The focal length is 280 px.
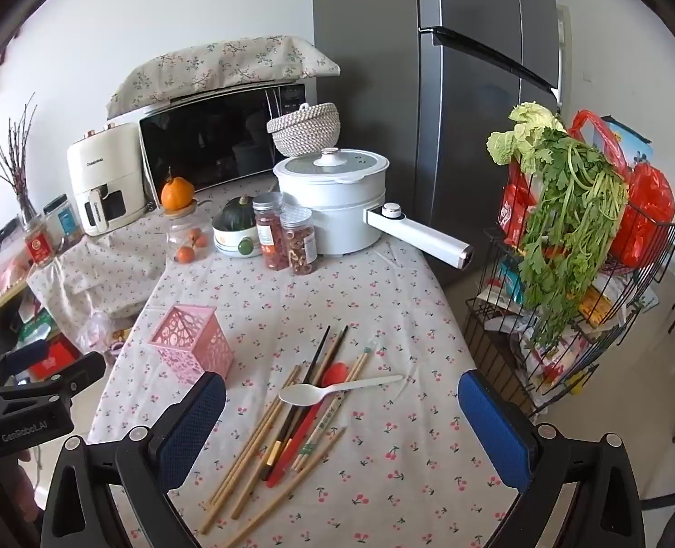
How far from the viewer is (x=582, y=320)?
279 mm

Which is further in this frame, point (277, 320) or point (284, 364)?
point (277, 320)

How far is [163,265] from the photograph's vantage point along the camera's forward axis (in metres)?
0.72

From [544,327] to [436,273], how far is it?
58.4 centimetres

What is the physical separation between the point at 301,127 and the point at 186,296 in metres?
0.42

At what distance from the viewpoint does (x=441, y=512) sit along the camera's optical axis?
19.3 centimetres

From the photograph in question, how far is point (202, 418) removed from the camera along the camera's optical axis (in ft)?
0.27

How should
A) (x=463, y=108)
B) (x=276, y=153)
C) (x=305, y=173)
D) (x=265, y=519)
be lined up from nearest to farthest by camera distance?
(x=265, y=519) < (x=305, y=173) < (x=463, y=108) < (x=276, y=153)

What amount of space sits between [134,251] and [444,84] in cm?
91.0

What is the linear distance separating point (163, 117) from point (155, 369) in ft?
1.86

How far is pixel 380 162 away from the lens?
1.744 ft

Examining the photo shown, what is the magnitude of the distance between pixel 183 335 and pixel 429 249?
0.41m

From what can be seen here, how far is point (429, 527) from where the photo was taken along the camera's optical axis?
7.14 inches

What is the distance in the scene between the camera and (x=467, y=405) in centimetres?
9.2

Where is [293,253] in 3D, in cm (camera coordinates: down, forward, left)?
(-3.9, 51.6, 8.1)

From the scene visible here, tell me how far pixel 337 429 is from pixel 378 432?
0.05 metres

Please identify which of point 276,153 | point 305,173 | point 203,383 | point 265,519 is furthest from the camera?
point 276,153

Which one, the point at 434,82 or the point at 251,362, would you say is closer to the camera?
the point at 251,362

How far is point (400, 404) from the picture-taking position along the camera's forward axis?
1.043 ft

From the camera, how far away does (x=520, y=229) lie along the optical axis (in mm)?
385

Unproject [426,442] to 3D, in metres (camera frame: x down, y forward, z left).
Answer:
(0.194, 0.270, -0.103)

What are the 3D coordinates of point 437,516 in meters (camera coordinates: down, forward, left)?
(0.245, 0.191, -0.101)

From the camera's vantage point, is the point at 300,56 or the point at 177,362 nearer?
the point at 177,362
